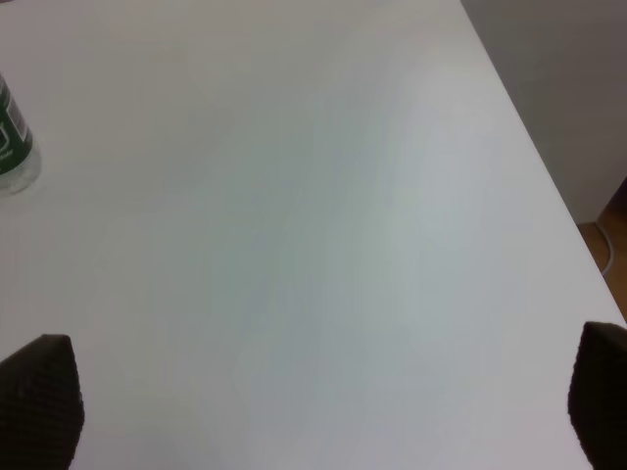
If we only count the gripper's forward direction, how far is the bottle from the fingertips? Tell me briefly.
Close to 30.3 cm.

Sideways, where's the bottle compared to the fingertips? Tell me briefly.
That's 19.2 cm left.

